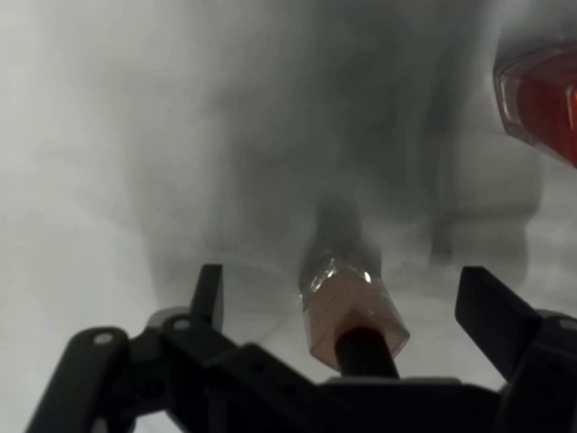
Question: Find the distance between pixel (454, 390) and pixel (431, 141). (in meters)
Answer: roughly 0.100m

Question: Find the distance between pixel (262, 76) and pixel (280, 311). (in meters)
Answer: roughly 0.102m

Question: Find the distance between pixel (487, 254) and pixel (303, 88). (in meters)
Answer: roughly 0.103m

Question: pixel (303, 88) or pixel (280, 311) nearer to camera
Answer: pixel (303, 88)

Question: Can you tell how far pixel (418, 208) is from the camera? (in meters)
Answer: roughly 0.181m

